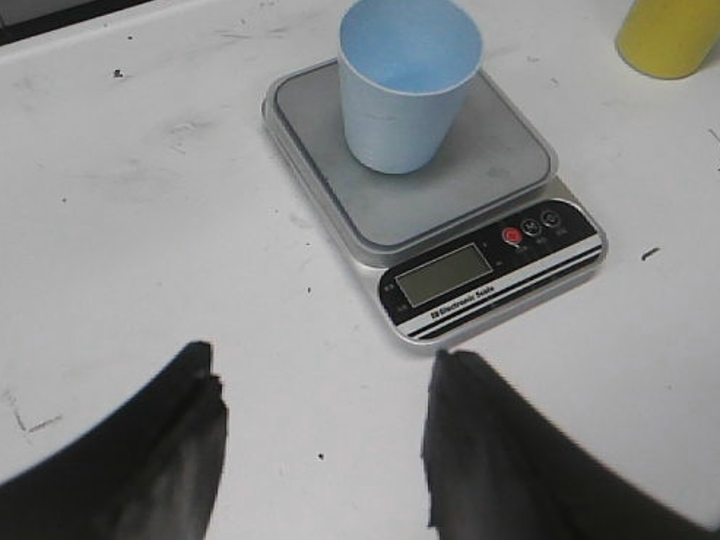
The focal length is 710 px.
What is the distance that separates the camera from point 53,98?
18.85 inches

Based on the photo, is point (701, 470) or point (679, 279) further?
point (679, 279)

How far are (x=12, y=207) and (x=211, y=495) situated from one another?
0.379 metres

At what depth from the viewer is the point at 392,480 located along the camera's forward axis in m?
0.373

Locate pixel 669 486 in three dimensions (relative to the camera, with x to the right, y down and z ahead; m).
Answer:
(0.159, 0.111, 0.384)

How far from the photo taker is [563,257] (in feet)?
1.393

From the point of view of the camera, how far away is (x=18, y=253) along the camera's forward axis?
41.9 centimetres

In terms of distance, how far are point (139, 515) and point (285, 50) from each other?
0.480m

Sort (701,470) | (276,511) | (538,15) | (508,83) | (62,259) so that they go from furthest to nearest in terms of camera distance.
(538,15)
(508,83)
(62,259)
(701,470)
(276,511)

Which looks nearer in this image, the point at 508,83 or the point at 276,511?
the point at 276,511

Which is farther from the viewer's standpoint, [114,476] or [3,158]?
[3,158]

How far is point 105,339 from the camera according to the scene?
39.7cm

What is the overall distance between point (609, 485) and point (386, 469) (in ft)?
0.997

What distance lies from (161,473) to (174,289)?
0.341 m

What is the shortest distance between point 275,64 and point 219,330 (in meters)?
0.211

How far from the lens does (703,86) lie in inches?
20.93

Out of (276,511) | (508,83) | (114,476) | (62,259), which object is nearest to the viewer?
(114,476)

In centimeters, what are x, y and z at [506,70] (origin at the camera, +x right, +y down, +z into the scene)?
(10.7, -14.7, 52.5)

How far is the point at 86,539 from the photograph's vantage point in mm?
66

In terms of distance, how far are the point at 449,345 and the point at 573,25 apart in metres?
0.299

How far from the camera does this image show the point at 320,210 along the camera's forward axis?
430mm

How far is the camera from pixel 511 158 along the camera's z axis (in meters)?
0.437

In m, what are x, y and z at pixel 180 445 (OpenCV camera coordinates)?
(-0.023, 0.023, 0.094)
